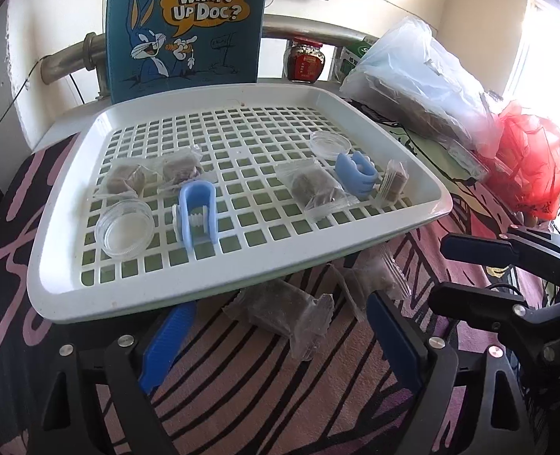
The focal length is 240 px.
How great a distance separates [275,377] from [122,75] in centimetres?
42.7

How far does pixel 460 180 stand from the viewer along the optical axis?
26.0 centimetres

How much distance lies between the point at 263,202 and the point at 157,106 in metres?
0.194

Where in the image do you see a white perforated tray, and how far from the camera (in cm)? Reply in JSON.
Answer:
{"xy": [200, 290], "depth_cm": 9.1}

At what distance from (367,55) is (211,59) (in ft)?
0.959

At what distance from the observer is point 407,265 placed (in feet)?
0.522

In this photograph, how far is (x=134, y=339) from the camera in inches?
2.70

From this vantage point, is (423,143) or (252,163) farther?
(423,143)

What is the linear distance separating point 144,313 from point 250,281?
0.069 meters

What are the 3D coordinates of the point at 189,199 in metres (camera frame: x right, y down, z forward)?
(-0.053, -0.016, 0.132)

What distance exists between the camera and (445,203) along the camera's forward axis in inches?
6.28

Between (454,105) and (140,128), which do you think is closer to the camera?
(140,128)

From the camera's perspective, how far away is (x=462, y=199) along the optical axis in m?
0.227

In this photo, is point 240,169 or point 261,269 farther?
point 240,169

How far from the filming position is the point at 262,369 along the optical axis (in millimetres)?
104

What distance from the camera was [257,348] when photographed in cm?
11.2

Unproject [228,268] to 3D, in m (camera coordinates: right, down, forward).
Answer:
(-0.022, 0.017, 0.097)

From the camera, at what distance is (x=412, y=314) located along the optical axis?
0.133 meters

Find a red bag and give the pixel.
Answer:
(528,168)
